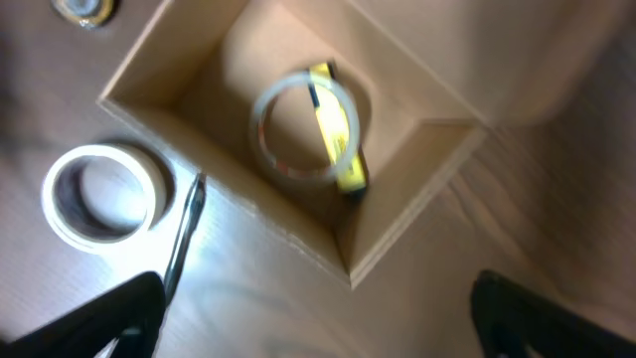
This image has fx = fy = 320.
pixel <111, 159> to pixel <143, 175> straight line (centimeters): 4
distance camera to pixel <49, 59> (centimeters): 27
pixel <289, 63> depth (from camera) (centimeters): 28
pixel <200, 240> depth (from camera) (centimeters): 31
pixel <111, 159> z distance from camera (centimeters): 29
